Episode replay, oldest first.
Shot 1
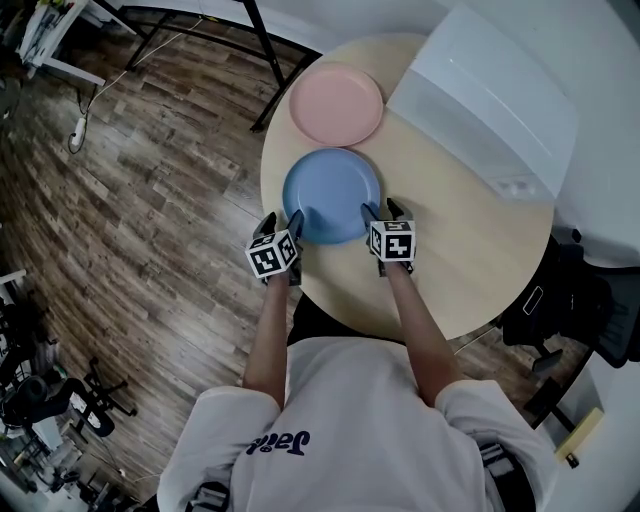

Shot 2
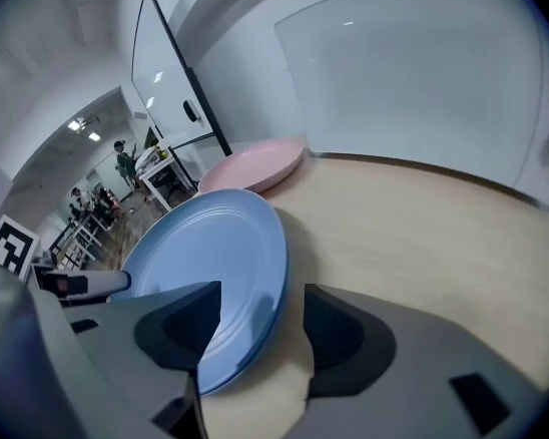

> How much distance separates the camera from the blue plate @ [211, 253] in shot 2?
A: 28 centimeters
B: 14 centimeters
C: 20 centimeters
B
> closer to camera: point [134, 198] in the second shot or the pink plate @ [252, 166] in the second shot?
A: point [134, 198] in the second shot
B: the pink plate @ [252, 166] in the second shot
B
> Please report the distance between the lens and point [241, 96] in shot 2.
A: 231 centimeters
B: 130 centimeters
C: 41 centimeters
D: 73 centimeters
D
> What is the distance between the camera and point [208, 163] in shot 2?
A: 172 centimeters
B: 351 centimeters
A
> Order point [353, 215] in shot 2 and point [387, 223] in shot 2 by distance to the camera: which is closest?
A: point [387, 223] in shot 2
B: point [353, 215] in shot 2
A
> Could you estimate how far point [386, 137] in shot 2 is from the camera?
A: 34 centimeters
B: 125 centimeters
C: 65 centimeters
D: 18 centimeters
D
